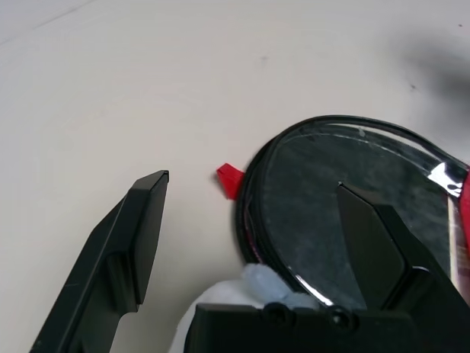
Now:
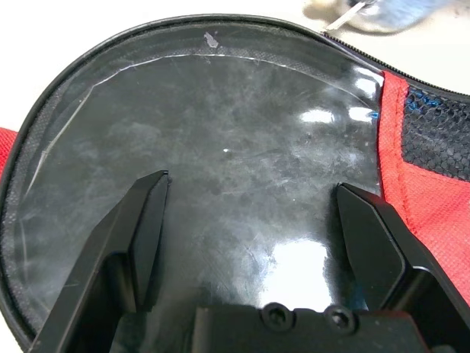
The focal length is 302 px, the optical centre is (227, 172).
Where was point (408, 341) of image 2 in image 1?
on the gripper
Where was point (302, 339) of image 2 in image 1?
on the gripper
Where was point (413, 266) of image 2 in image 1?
on the gripper
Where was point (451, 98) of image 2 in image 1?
out of view
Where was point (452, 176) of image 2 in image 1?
out of view
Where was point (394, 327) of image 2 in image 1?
on the gripper
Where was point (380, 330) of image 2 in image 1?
on the gripper
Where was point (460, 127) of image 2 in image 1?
out of view
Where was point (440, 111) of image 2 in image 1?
out of view
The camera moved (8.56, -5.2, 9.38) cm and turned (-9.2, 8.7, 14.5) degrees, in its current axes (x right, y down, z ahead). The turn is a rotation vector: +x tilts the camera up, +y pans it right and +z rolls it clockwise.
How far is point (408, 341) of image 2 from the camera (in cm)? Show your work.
Same point in image 1: it moves with the camera, so can't triangulate
Depth ≈ 5.8 cm
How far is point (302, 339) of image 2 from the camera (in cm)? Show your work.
Same point in image 1: it moves with the camera, so can't triangulate
Depth ≈ 5.7 cm
